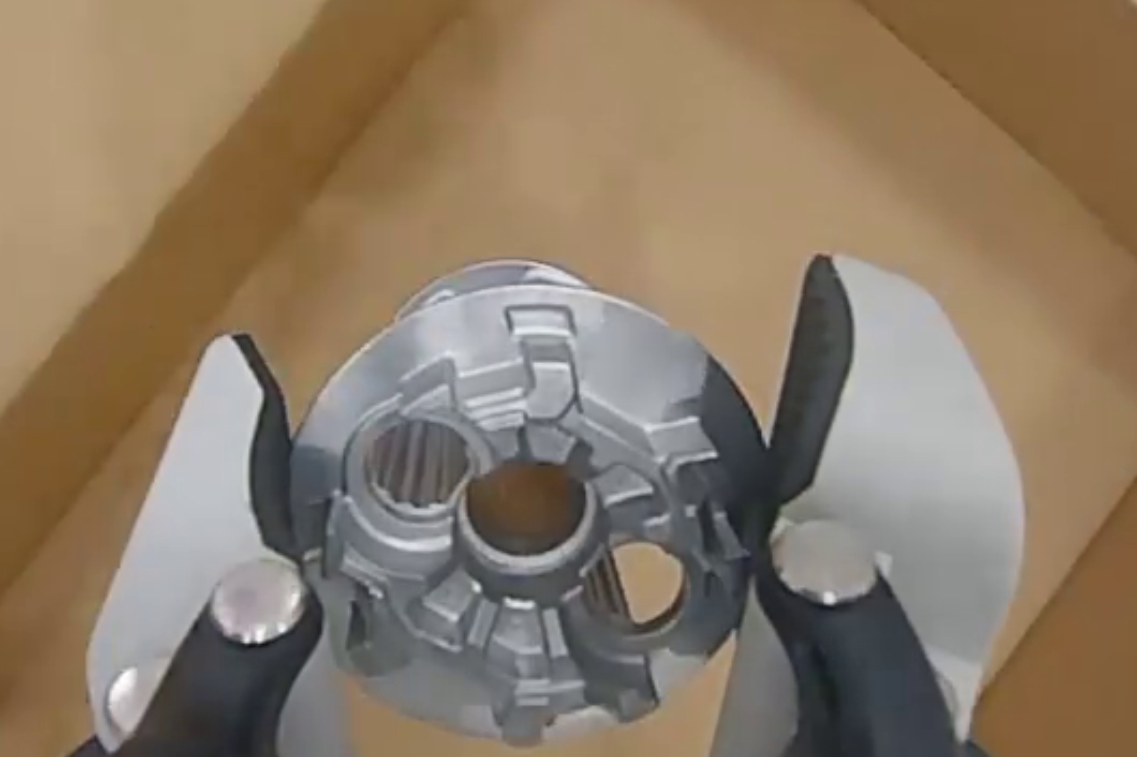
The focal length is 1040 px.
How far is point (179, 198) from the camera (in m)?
0.162
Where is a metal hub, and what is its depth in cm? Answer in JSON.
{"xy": [528, 432], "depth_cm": 10.8}
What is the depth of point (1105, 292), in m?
0.244
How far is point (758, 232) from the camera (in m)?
0.233
